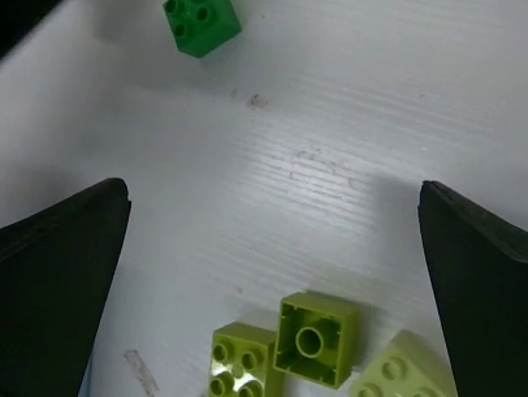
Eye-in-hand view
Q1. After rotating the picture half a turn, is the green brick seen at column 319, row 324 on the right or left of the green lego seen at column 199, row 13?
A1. left

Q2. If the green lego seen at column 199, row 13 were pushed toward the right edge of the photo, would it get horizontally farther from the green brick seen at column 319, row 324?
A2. no

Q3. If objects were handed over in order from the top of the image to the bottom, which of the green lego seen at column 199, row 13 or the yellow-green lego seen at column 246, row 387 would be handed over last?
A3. the yellow-green lego

